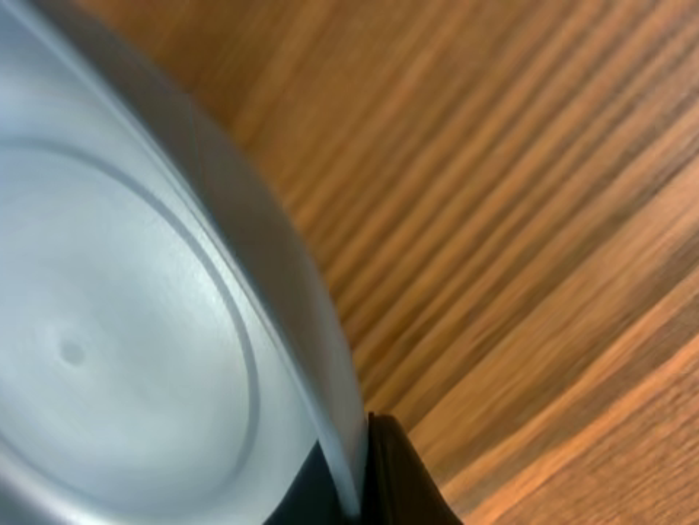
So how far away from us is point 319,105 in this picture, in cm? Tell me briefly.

Somewhere near 14.1 cm.

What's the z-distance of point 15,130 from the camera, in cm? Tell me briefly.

Its depth is about 11.4 cm.

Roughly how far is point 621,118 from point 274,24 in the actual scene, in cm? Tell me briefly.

My estimate is 10.1 cm.

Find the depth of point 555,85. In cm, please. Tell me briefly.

It's about 12.1 cm away.

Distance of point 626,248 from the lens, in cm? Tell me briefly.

I'd say 12.4 cm.

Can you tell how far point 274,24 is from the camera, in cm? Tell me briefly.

Depth: 14.0 cm.

